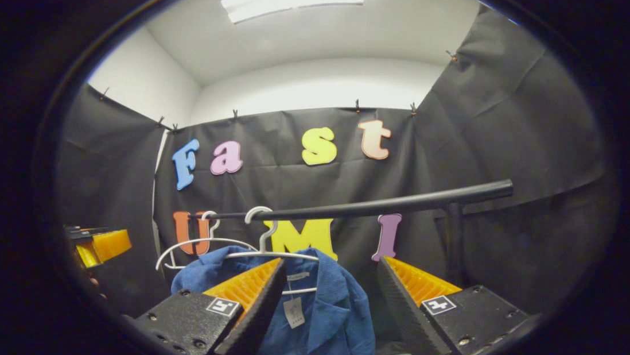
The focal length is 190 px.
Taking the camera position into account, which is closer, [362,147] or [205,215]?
[205,215]

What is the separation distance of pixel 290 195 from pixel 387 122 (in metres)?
0.713

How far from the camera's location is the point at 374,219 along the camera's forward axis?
0.834 metres

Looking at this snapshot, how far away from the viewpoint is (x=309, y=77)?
1.712 metres

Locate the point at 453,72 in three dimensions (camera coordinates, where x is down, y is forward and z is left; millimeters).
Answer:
(-573, 522, -615)

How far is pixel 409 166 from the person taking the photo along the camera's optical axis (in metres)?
0.879

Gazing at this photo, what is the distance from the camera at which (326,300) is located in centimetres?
23.1

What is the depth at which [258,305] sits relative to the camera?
0.077m

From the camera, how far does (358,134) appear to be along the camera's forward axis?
36.78 inches

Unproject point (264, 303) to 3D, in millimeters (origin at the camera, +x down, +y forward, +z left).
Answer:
(86, 84, 33)

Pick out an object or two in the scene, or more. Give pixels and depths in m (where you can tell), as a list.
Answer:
- black rail [375,205]: 0.186 m
- white hanger [264,253]

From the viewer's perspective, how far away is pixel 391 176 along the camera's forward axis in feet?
2.859

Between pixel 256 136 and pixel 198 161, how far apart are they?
1.228ft

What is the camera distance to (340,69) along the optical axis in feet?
5.557

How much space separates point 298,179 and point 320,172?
0.111m

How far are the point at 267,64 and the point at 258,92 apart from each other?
0.626 metres

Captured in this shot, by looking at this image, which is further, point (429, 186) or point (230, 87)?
point (230, 87)

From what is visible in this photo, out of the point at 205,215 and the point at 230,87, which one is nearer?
the point at 205,215
